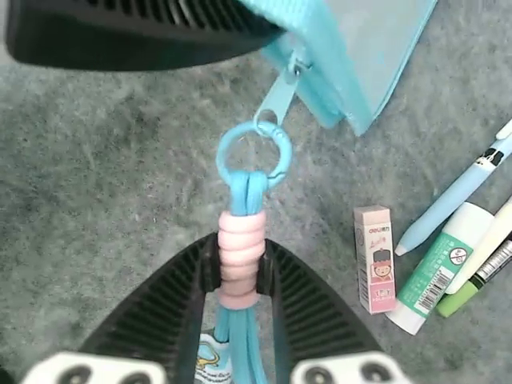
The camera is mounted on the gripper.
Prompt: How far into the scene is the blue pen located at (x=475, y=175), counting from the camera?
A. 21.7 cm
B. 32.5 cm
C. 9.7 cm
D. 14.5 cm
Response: A

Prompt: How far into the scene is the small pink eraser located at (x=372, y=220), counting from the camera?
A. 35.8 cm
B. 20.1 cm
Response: B

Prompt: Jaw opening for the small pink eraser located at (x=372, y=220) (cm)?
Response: 2.0 cm.

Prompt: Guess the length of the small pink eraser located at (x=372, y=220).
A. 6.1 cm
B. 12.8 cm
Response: A

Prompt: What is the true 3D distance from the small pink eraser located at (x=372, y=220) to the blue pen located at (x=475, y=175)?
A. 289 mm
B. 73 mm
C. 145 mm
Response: B

